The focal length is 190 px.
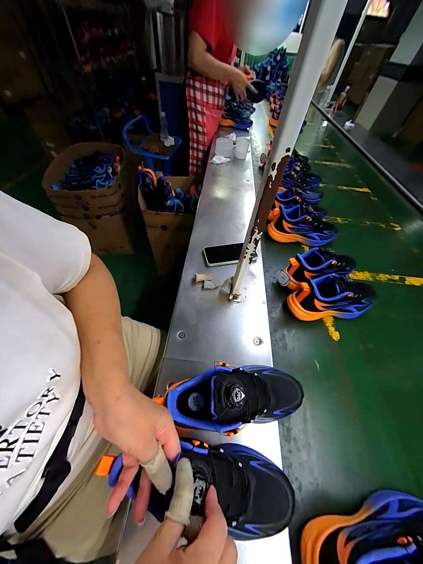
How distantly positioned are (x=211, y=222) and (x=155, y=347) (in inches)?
18.93

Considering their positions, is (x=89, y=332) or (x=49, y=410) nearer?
(x=49, y=410)

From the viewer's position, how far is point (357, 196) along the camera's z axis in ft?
3.120

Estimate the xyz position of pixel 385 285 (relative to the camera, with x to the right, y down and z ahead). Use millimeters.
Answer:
(554, 11, 593)

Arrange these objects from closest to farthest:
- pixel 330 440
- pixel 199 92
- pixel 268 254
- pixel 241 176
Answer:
pixel 330 440, pixel 268 254, pixel 241 176, pixel 199 92

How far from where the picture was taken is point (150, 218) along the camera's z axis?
0.999 meters

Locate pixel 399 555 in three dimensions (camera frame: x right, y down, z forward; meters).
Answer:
(0.215, 0.312, 0.214)

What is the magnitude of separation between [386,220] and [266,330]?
2.716 feet

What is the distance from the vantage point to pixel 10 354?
0.486ft

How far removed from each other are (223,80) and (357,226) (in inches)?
42.81

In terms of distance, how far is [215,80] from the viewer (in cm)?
99.8

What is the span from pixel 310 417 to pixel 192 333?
0.294m

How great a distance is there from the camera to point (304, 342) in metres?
0.462

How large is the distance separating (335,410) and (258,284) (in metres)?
0.320

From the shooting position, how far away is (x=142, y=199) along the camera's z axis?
1.093 metres

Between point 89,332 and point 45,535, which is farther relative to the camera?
point 45,535

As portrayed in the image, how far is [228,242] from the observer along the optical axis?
2.011 ft

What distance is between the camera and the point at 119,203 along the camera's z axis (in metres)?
1.187

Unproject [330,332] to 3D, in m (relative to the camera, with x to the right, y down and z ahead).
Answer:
(0.308, 0.132, 0.483)

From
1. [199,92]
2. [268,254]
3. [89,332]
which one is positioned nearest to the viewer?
[89,332]

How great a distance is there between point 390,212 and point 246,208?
0.669 metres

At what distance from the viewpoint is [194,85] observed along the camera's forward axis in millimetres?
1005

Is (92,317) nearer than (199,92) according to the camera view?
Yes
